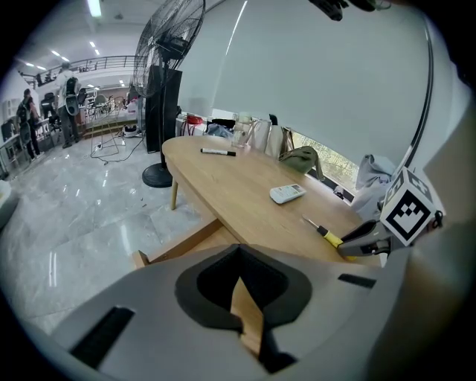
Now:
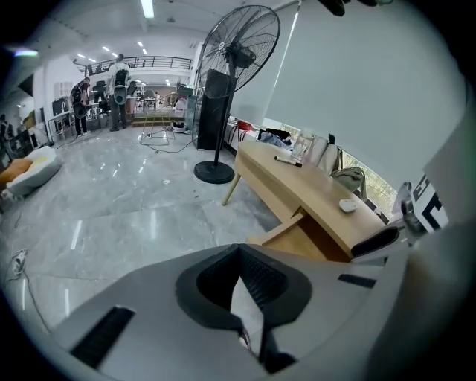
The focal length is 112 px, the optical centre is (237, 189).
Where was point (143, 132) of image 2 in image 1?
[94, 144]
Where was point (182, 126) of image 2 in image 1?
[134, 129]
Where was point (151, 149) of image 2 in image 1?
[101, 161]
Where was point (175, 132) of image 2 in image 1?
[126, 138]
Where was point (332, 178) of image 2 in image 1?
[279, 162]
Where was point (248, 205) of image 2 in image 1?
hidden
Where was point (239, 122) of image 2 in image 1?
[188, 117]
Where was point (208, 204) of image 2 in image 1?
[156, 211]
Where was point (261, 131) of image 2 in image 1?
[208, 123]
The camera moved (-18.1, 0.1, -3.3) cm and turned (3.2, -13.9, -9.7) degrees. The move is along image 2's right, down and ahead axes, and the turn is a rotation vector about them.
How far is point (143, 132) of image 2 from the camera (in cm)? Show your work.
In image 1: (94, 144)
Lens distortion: too large to triangulate
Estimated depth ~ 173.7 cm
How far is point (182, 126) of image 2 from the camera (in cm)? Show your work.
In image 1: (134, 129)
Lens distortion: too large to triangulate
Estimated depth ~ 215.0 cm
